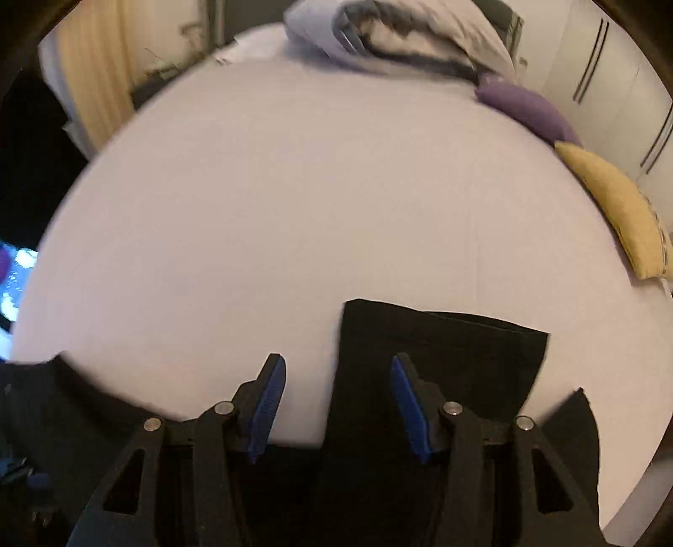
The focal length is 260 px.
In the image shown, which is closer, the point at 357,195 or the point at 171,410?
the point at 171,410

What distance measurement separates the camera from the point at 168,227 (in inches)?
9.18

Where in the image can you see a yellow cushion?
(618,206)

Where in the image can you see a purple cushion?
(525, 109)

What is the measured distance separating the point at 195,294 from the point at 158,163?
0.260 metres

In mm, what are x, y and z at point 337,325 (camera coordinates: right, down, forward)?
(2, 27, 201)

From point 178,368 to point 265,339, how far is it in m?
0.078

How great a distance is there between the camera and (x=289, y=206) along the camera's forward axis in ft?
0.833

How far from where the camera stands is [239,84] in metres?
0.434

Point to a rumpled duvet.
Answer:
(403, 38)

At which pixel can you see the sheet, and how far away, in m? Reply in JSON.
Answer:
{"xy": [294, 202], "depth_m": 0.258}

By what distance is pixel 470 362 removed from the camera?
0.177m

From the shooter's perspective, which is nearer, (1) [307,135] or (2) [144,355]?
(2) [144,355]

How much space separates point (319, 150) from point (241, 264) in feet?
0.632

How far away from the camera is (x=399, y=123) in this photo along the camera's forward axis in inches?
14.28

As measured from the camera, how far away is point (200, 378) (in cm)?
17.2

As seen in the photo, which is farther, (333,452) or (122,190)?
(122,190)

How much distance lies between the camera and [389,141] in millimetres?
330

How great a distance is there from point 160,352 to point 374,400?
17.5cm

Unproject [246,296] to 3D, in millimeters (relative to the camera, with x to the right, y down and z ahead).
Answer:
(-73, 5, 206)

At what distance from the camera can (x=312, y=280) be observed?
0.713ft
